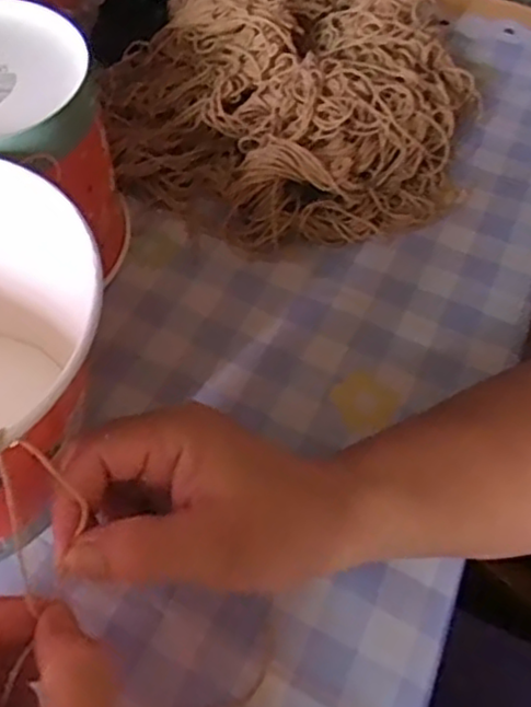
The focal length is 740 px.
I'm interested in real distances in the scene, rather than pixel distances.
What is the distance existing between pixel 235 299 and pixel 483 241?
0.172 meters

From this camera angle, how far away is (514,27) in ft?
2.160

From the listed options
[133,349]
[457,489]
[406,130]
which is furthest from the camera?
[406,130]

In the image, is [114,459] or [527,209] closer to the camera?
[114,459]

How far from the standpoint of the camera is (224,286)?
18.27 inches

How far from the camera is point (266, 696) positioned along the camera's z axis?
0.347 m

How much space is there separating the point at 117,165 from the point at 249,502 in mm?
269

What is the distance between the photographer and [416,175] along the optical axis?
1.685 ft

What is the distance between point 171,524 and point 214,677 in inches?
3.96

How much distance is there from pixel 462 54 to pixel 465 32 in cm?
2.7

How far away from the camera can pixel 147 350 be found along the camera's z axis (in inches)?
16.99

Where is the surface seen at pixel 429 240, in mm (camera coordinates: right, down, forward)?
(106, -77, 498)

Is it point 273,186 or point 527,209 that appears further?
point 527,209

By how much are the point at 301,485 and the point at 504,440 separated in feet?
0.352

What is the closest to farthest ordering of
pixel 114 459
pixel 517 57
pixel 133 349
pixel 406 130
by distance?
pixel 114 459 < pixel 133 349 < pixel 406 130 < pixel 517 57

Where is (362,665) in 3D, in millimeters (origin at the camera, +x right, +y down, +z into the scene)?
(40, 133, 359)

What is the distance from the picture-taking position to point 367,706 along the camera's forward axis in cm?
35.1

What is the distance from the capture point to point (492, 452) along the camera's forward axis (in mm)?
351

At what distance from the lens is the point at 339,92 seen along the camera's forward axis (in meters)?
0.475

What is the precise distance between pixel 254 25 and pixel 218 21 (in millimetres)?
27

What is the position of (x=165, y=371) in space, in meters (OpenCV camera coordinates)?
(-0.057, 0.009, 0.424)

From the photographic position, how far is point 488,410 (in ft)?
1.215
